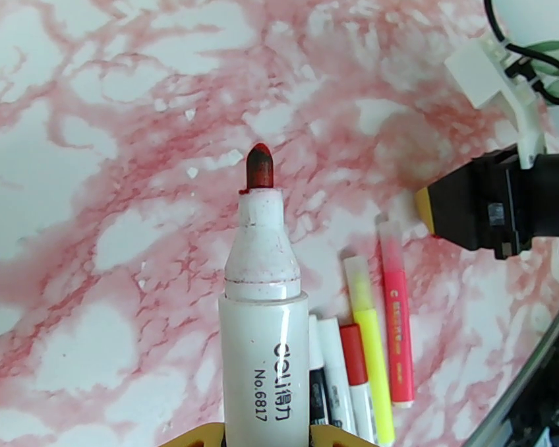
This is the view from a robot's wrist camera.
What's farther from the viewpoint: the white pen located at 262,358 or point 240,124? Answer in a sentence.
Answer:
Looking at the white pen located at 262,358 and point 240,124, the one further back is point 240,124.
Give the depth of the pink pen located at 397,339 relative to the camera. Answer in a sentence.
Answer:
In this image, the depth of the pink pen located at 397,339 is roughly 291 millimetres.
How much distance separates the camera from the yellow pen located at 370,347? Answer in a sentence.
Answer:
Measured from the camera, the yellow pen located at 370,347 is 274 millimetres away.
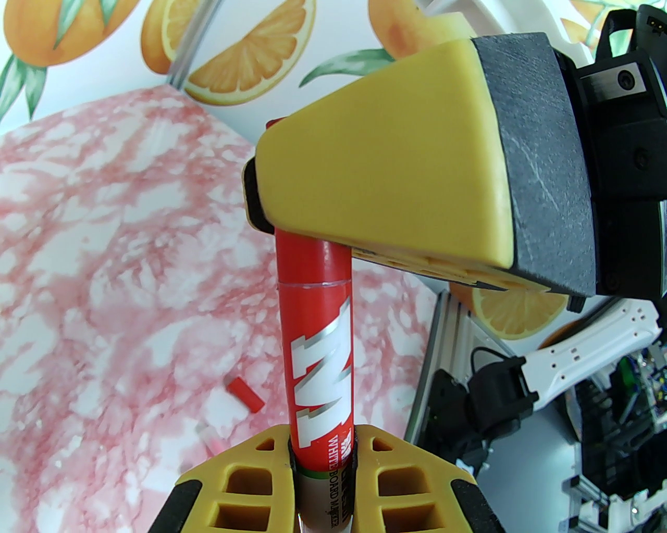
What's farther from the viewpoint: point 320,248 or point 612,335? Answer in a sentence.
Answer:
Looking at point 320,248 and point 612,335, the one further back is point 612,335.
Give the depth of the red label located at 319,385 relative to the camera. Answer in a sentence.
Answer:
In this image, the depth of the red label located at 319,385 is roughly 64 millimetres.
How much distance separates the camera from the short red cylindrical plastic cap located at 307,261? Answer in a sentence.
Answer:
Measured from the camera, the short red cylindrical plastic cap located at 307,261 is 59 millimetres away.
